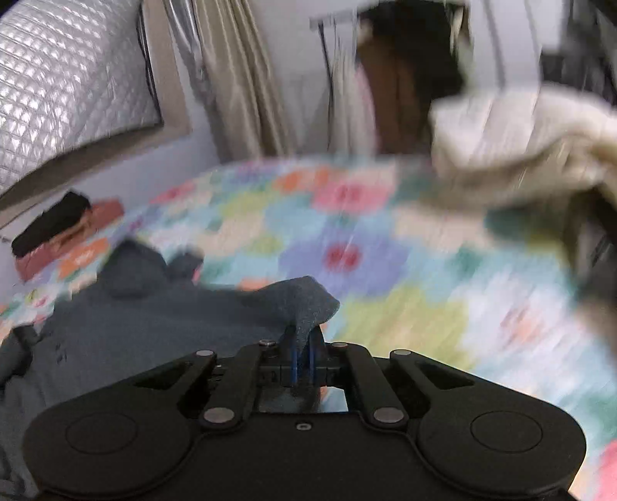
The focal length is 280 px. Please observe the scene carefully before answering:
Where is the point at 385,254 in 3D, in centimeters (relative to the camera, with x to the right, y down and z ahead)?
(9.6, -1.5, 32.7)

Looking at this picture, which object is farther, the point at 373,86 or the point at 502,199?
the point at 373,86

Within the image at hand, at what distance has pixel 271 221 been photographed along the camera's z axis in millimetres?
472

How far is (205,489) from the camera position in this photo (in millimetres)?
37

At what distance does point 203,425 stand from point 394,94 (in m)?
1.023

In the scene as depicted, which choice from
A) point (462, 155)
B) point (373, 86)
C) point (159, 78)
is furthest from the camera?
point (159, 78)

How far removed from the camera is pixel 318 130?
136.2 cm

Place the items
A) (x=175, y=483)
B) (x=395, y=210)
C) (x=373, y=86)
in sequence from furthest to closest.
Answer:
(x=373, y=86), (x=395, y=210), (x=175, y=483)

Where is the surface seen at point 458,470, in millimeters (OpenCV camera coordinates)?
(29, 38, 38)

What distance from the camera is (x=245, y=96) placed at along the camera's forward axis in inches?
43.83

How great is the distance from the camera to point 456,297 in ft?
0.806

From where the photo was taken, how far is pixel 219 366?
8.5 cm

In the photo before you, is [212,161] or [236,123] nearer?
[236,123]

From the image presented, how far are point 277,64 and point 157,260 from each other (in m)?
1.373

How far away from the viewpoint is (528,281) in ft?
0.771

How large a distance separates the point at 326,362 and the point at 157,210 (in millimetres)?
741

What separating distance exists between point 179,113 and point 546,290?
1.500 m

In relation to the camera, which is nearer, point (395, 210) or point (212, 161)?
point (395, 210)

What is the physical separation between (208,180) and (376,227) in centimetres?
62.2

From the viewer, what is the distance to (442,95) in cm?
71.1

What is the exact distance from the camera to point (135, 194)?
3.546ft

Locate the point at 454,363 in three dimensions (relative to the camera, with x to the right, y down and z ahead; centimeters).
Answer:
(11.5, 7.3, 18.8)

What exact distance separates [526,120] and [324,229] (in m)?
0.352
